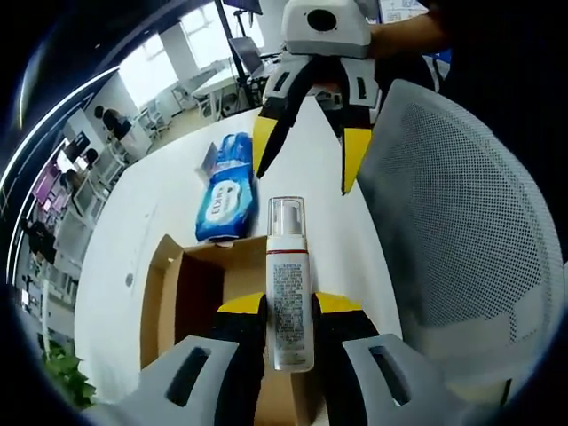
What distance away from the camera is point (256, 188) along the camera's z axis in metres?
0.411

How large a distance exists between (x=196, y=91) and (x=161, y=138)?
2.283 metres

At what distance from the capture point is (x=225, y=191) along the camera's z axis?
0.380m

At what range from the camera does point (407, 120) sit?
8.60 inches

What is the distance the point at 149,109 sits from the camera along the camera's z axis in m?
2.927

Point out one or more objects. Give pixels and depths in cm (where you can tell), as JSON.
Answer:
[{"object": "grey mesh chair", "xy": [444, 231]}, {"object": "open brown shoe box", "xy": [182, 297], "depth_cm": 20.9}, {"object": "white pump bottle", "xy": [287, 282], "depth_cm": 10.5}, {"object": "white table", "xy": [151, 204], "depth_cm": 49.0}]

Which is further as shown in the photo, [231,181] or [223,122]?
[223,122]

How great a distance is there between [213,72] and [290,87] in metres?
4.631

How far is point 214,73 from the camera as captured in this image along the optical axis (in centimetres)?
313.0

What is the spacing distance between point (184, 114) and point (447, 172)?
5.189m

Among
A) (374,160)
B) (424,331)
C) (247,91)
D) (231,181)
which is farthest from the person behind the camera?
(247,91)

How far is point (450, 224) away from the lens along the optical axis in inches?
6.41

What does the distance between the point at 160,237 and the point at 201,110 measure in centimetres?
223.1

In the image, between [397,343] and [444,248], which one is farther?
[444,248]

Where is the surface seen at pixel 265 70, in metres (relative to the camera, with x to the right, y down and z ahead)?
(-0.130, -0.731, 0.765)

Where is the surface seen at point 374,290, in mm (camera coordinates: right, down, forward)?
(124, 116, 241)

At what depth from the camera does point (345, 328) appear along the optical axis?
2.65 inches

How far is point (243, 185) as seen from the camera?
0.381 meters
